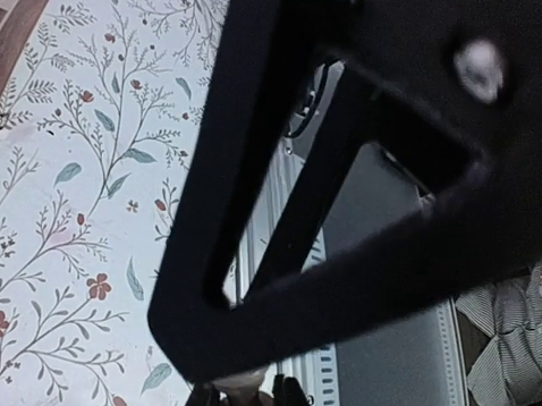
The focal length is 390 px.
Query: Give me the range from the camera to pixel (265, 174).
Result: 61 mm
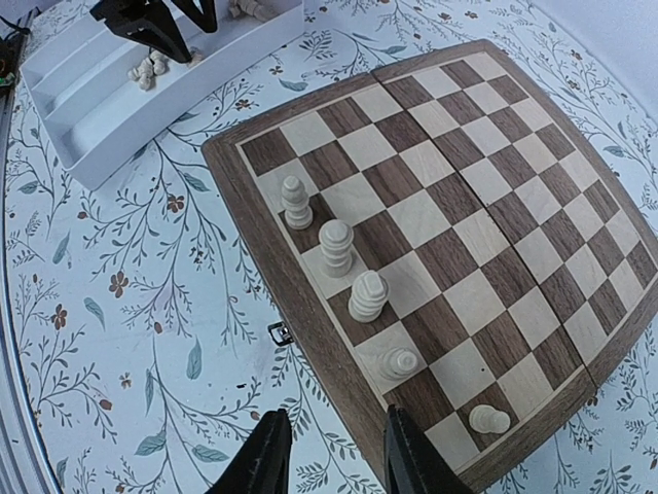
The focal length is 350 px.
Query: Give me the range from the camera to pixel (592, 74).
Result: 310 mm
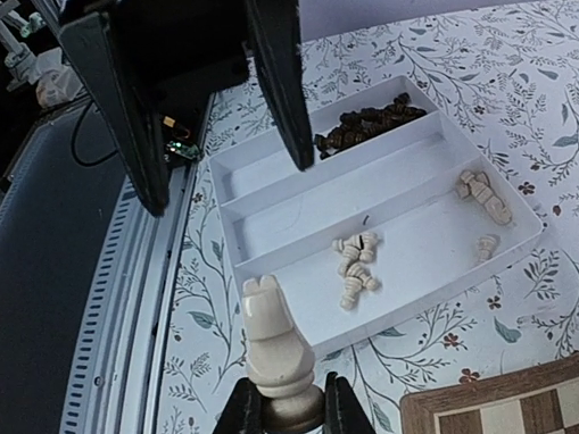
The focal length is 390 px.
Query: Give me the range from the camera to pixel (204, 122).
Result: 568 mm
